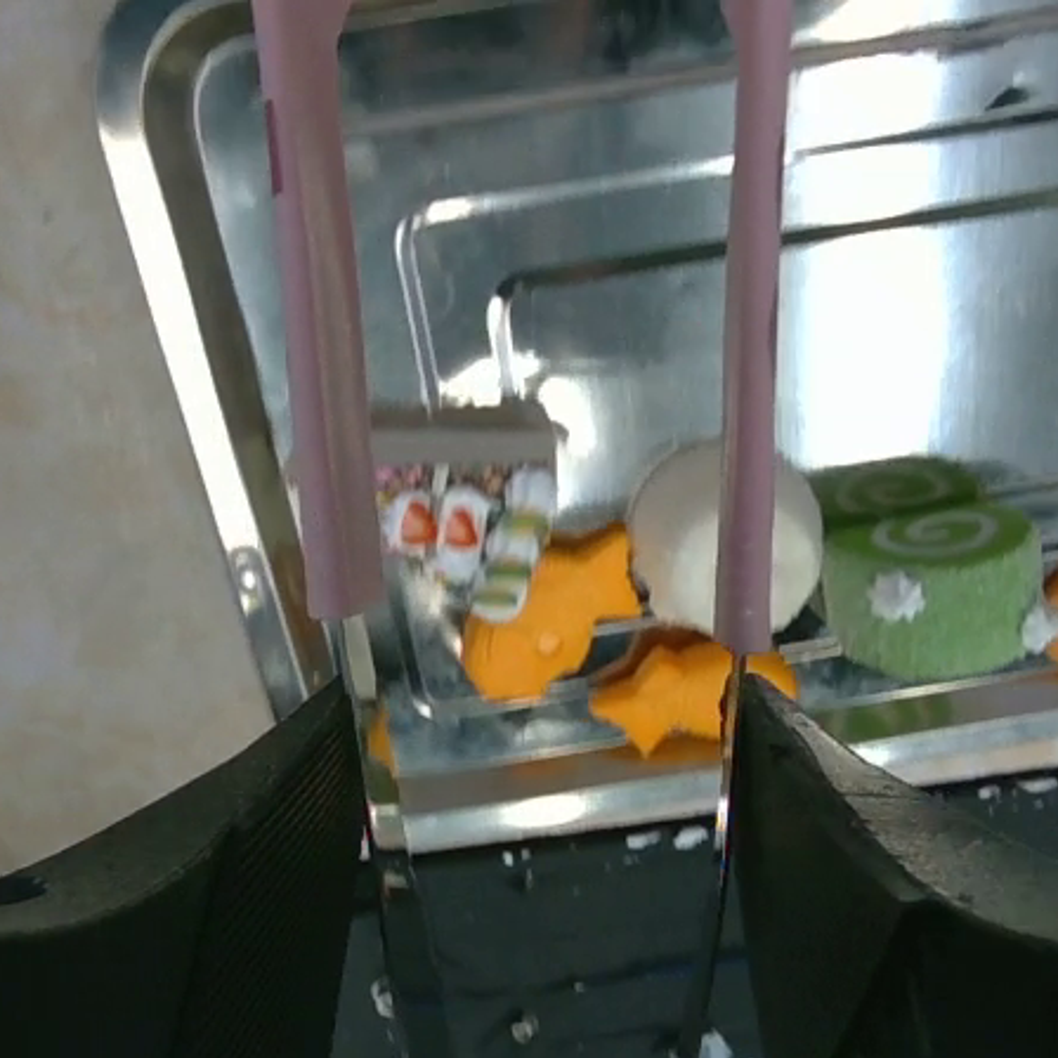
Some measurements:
A guess about which side of the white round pastry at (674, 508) the green swirl roll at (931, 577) is on turned out correct. Which side was guessed, right or left?
A) right B) left
A) right
Suppose the robot is aiming for the green swirl roll but is positioned above the white round pastry by mistake. To fix this, should it move right or left?
A) right B) left
A) right
